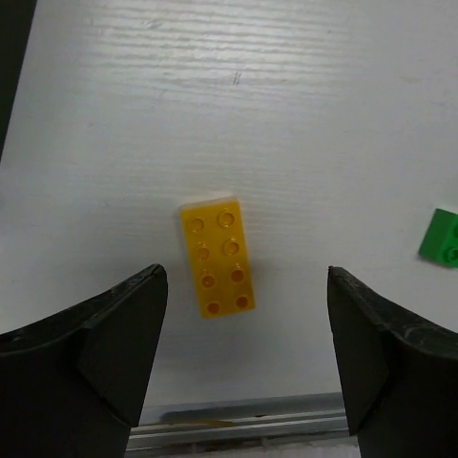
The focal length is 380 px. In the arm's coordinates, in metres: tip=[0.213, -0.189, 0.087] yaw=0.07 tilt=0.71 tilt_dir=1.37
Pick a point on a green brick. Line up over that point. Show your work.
Green brick: at (455, 242)
Where the gripper would land: (227, 243)
Error right in the image ≈ 0.140 m
Error up in the image ≈ -0.006 m
Image right, in the arm's axes = (cos(yaw), sin(yaw)) = (cos(0.07), sin(0.07)) = (0.998, 0.070)
Image up, in the arm's axes = (-sin(yaw), cos(yaw)) = (-0.070, 0.998)
Move = error right × image right + error up × image up = 0.140 × (0.998, 0.070) + (-0.006) × (-0.070, 0.998) = (0.140, 0.004) m
New position = tip + move = (0.213, -0.189) + (0.140, 0.004) = (0.353, -0.185) m
Length of the move = √(0.140² + 0.004²) = 0.140 m
Lined up before the move (within 0.02 m)? 0.140 ≥ 0.02, so no
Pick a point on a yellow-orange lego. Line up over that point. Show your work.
Yellow-orange lego: at (212, 223)
Where the gripper would land: (227, 243)
Error right in the image ≈ -0.008 m
Error up in the image ≈ 0.011 m
Image right, in the arm's axes = (cos(yaw), sin(yaw)) = (cos(0.07), sin(0.07)) = (0.998, 0.070)
Image up, in the arm's axes = (-sin(yaw), cos(yaw)) = (-0.070, 0.998)
Move = error right × image right + error up × image up = -0.008 × (0.998, 0.070) + 0.011 × (-0.070, 0.998) = (-0.009, 0.010) m
New position = tip + move = (0.213, -0.189) + (-0.009, 0.010) = (0.204, -0.179) m
Length of the move = √((-0.009)² + 0.010²) = 0.013 m
Lined up before the move (within 0.02 m)? 0.013 < 0.02, so yes
